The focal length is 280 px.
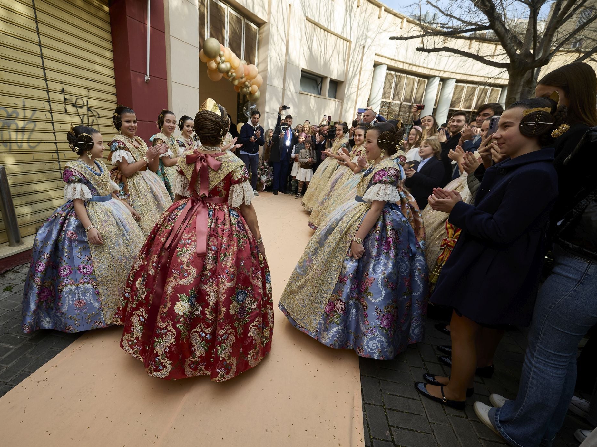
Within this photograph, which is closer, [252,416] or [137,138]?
[252,416]

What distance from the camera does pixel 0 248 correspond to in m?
3.33

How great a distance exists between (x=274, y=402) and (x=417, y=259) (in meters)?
1.55

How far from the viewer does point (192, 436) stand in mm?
1614

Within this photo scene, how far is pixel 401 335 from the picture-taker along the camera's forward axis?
227 centimetres

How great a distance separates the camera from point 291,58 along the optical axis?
9.52m

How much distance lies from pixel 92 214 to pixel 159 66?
4237mm

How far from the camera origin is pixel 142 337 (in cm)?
187

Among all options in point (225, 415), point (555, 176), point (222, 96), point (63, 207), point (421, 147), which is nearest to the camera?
point (555, 176)

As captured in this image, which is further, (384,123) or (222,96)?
(222,96)

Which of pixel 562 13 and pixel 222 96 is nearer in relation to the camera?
pixel 562 13

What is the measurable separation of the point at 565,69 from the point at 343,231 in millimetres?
1708

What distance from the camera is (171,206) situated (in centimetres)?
205

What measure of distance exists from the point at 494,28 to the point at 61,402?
8022 mm

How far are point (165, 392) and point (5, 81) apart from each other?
4.25m

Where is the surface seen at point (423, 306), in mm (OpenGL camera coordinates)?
(1056, -706, -2345)

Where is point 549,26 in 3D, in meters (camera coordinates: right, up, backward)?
(4.53, 3.56, -5.01)

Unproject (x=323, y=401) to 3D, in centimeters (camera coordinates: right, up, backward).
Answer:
(17, -124, -192)

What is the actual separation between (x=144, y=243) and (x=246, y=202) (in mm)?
816

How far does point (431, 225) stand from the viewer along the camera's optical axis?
294cm

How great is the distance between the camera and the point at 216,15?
6.70m

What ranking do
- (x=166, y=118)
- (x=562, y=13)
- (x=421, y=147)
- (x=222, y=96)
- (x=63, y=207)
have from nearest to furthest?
(x=63, y=207), (x=421, y=147), (x=166, y=118), (x=562, y=13), (x=222, y=96)

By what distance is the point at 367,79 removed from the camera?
43.5 feet
